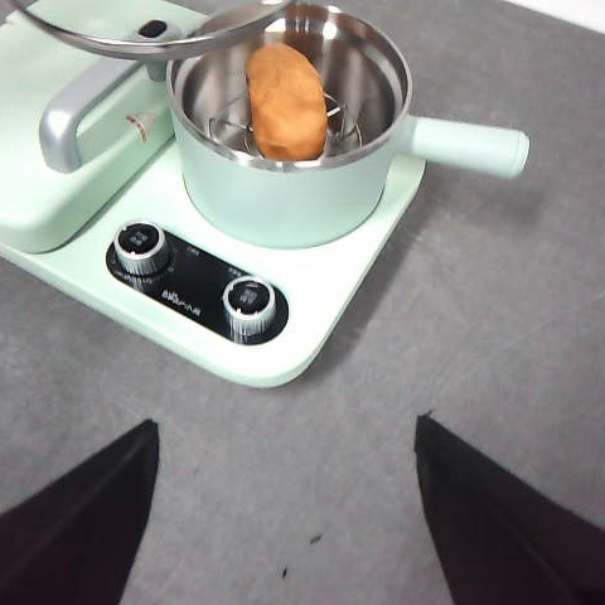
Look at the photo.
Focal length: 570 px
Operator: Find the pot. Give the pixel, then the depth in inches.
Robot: column 289, row 189, 13.6 in
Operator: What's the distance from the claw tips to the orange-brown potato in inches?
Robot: 11.0
